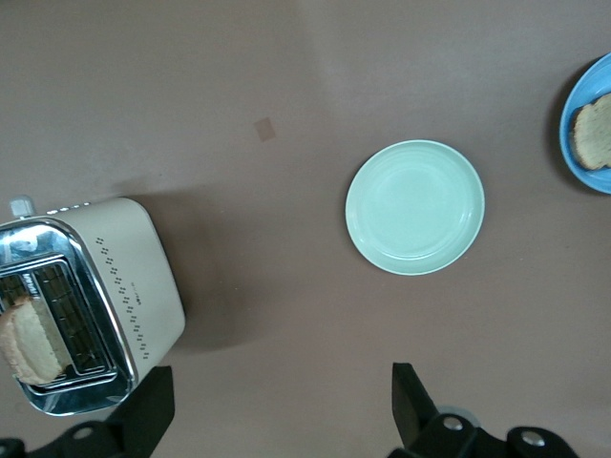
The off-center distance of the bread slice located at [32, 347] from the gripper centerline is 12 in to the left.
The axial distance from the jaws to the bread slice located at [32, 347] is 9 in.
